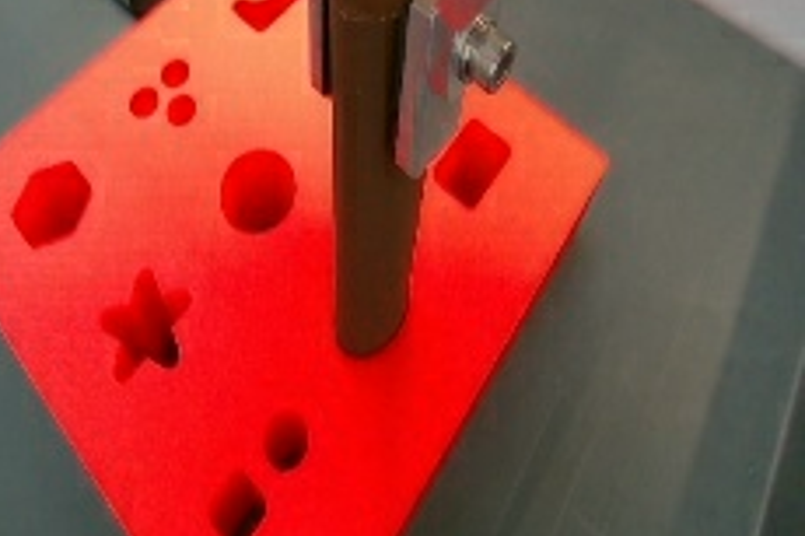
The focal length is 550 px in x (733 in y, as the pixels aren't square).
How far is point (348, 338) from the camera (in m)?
0.211
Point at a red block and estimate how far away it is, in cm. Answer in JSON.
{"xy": [264, 474], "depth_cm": 20.0}
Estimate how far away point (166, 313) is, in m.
0.238
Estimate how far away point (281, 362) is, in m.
0.218
